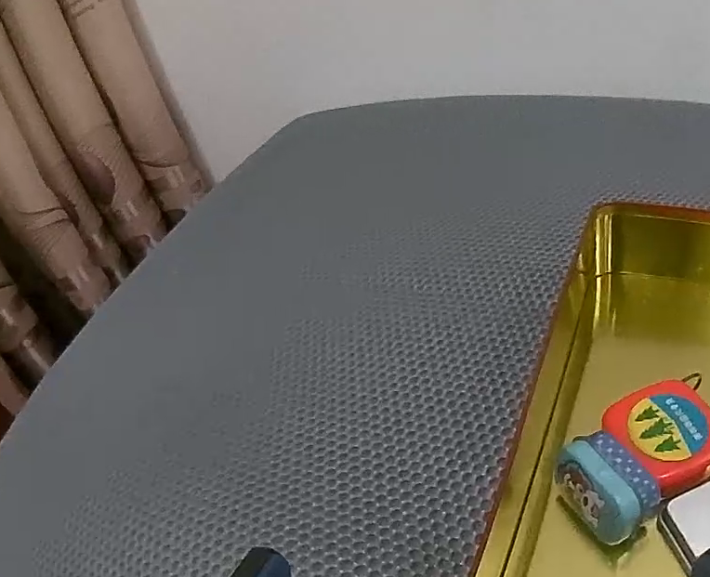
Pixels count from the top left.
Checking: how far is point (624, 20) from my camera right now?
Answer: 42.8 cm.
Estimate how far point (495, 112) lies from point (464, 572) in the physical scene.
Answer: 41.8 cm.
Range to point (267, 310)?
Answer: 35.9 cm.
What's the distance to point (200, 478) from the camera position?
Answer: 27.1 cm.
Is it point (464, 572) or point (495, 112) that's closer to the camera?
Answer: Point (464, 572).
